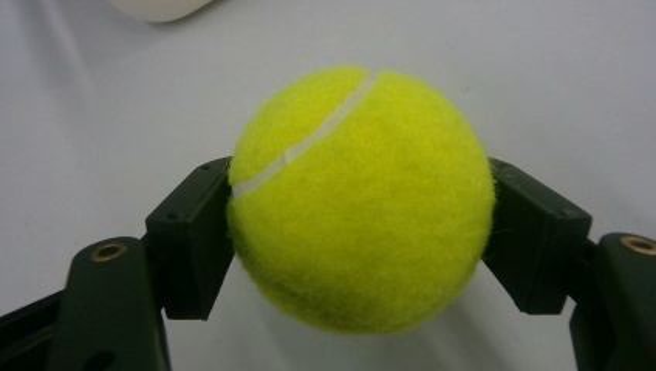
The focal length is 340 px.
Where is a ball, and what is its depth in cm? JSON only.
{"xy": [361, 204], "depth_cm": 6.8}
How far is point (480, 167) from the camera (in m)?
0.077
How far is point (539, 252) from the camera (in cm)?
7.3
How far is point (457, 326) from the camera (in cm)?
11.5
